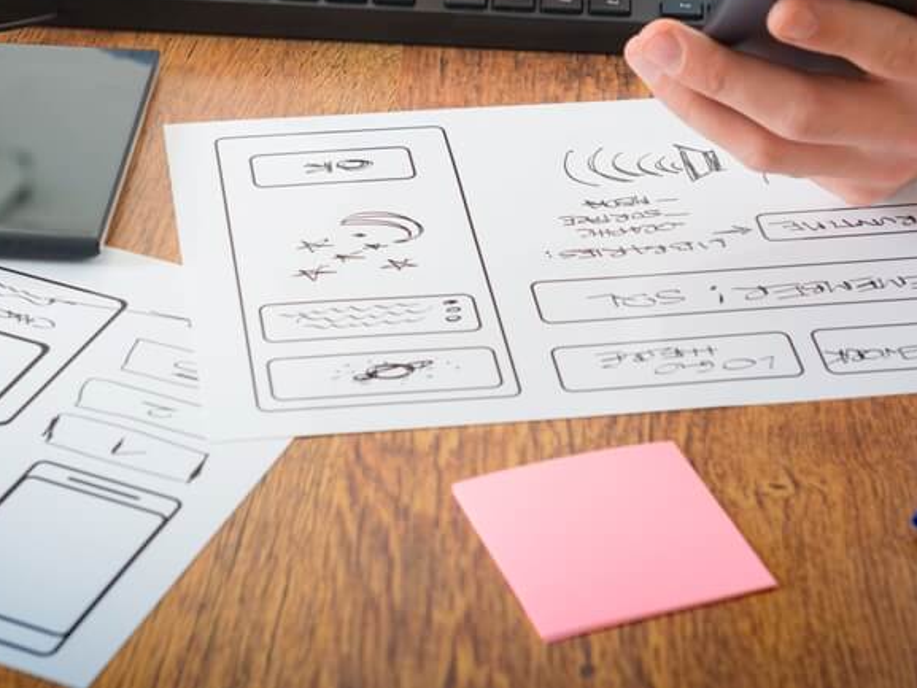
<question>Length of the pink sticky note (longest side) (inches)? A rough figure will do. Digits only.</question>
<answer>3</answer>
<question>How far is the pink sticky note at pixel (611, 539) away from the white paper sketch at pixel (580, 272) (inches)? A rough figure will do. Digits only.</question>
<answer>4</answer>
